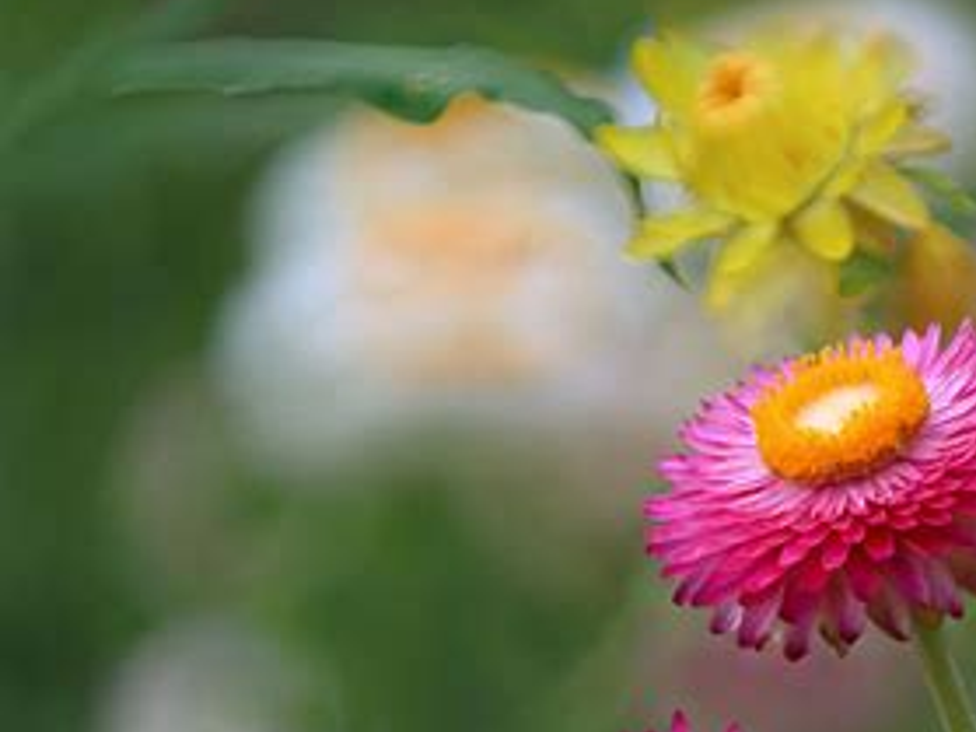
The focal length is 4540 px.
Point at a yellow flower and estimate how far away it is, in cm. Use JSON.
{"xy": [774, 148], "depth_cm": 51.1}
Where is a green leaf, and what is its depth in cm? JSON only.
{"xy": [355, 75], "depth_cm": 50.9}
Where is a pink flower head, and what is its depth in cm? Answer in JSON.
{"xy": [858, 488], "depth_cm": 46.1}
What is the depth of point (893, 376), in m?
0.470
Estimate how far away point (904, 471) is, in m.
0.462
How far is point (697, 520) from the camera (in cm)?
46.5
